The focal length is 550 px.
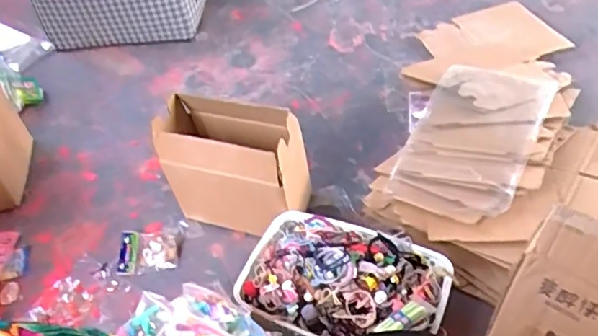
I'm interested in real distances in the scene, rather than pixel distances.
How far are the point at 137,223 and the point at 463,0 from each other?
1.006 meters

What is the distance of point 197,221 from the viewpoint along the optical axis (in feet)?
3.453

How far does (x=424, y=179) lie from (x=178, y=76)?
72.4 cm

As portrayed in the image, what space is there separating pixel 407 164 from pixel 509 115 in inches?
8.32

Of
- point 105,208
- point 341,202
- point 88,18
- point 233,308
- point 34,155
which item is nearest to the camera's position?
point 233,308

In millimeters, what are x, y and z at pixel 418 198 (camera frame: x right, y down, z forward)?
(197, 50, 909)

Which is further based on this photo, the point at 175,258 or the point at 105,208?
the point at 105,208

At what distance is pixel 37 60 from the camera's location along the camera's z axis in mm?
1649

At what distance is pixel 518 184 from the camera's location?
85.5 centimetres

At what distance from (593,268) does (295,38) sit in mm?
953

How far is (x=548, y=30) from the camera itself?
4.140 feet

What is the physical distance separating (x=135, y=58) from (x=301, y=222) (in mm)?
847

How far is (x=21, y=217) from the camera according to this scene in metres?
1.157

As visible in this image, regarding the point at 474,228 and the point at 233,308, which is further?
the point at 474,228

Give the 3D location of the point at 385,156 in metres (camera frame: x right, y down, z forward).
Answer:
(0.176, -0.024, 1.118)

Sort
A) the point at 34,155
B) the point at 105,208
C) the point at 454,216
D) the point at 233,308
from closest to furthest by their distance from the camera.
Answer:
the point at 233,308, the point at 454,216, the point at 105,208, the point at 34,155

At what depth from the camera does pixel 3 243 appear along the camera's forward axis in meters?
1.116

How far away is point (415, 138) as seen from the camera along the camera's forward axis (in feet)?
3.285

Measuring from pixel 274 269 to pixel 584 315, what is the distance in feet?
1.327

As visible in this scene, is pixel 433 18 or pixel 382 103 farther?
pixel 433 18

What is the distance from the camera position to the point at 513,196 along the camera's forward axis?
33.57 inches

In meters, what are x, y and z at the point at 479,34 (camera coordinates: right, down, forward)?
(0.433, -0.320, 1.324)

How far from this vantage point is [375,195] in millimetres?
991
